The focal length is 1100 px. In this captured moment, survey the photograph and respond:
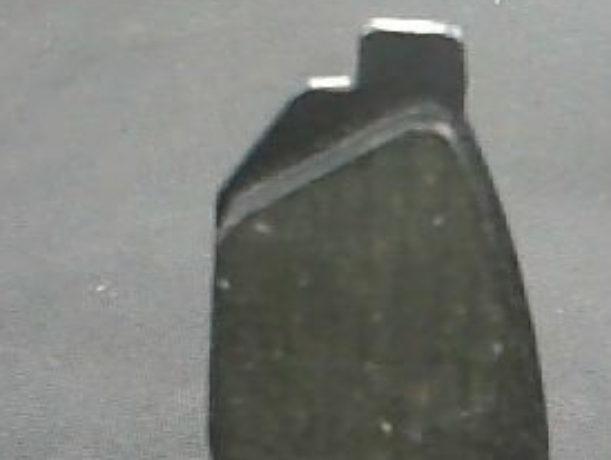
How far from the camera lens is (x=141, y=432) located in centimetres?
49.4

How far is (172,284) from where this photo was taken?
584mm

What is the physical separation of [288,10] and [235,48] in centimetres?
7.2

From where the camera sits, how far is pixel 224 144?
0.702 meters

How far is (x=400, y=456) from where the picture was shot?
11.7 cm

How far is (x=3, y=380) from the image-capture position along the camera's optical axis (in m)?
0.533

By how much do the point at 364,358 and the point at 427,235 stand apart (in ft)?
0.049

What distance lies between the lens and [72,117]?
0.753 meters

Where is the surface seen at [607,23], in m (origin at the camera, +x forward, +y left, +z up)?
(0.803, -0.221, 0.151)

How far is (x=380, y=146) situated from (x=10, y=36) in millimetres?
801

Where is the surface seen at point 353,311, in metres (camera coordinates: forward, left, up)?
(0.117, -0.005, -0.009)

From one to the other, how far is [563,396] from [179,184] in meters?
0.283

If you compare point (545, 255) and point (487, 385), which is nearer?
point (487, 385)

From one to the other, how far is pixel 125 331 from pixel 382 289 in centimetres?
45.2

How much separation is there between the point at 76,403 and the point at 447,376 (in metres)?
0.420

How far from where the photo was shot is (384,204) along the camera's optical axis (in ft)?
0.378

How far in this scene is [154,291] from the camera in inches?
22.89

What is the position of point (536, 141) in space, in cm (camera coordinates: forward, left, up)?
(67.4, -14.2, 5.4)

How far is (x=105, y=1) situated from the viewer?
2.995 feet
